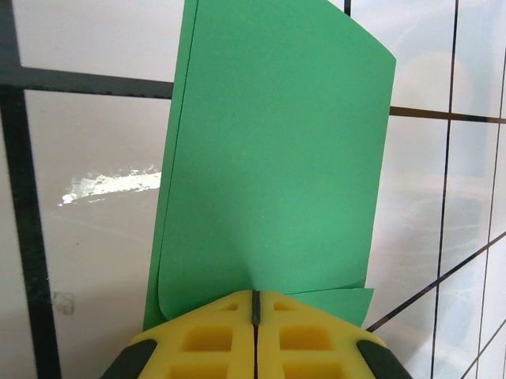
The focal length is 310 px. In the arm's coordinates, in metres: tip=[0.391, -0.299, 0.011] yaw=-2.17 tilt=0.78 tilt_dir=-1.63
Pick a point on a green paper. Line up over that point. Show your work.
Green paper: pixel (280, 106)
Where the gripper would land: (250, 301)
Error right in the picture ≈ 0.010 m
Error up in the picture ≈ 0.059 m
Picture right, in the arm's axes = (cos(yaw), sin(yaw)) = (cos(-2.17), sin(-2.17)) = (-0.564, -0.826)
Picture up, in the arm's axes = (-sin(yaw), cos(yaw)) = (0.826, -0.564)
Move = error right · picture right + error up · picture up = 0.010 · (-0.564, -0.826) + 0.059 · (0.826, -0.564) = (0.043, -0.042) m
New position = tip + move = (0.391, -0.299) + (0.043, -0.042) = (0.434, -0.341) m
Length of the move = √(0.043² + (-0.042)²) = 0.060 m
Lined up to begin with (within 0.02 m)? 0.060 ≥ 0.02, so no
